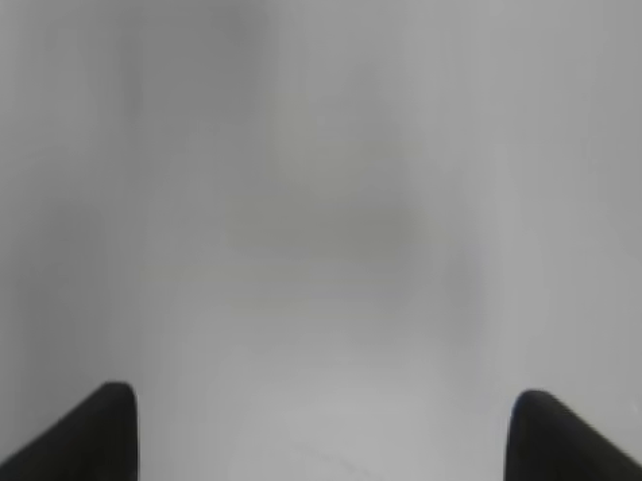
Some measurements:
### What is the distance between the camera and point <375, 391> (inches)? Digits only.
8.5

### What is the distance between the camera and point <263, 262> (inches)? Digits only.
8.6

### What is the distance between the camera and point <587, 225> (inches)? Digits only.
8.8

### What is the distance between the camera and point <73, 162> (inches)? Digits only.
8.6

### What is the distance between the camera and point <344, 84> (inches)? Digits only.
8.8

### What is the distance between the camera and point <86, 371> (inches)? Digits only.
8.4

